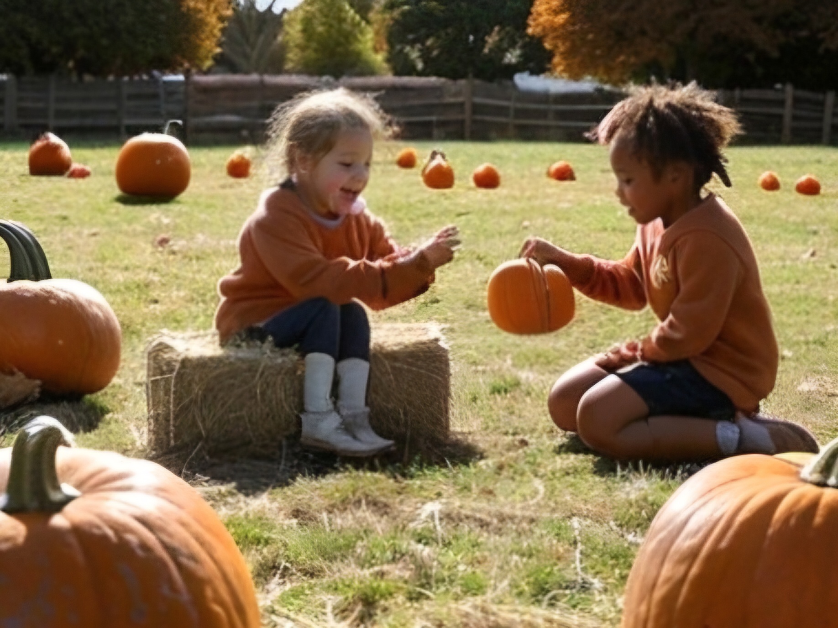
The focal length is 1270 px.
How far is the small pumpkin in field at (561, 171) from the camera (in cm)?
1597.7
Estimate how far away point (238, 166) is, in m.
15.492
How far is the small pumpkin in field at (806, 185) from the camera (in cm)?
1409.4
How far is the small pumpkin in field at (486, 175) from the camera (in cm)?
1436.7
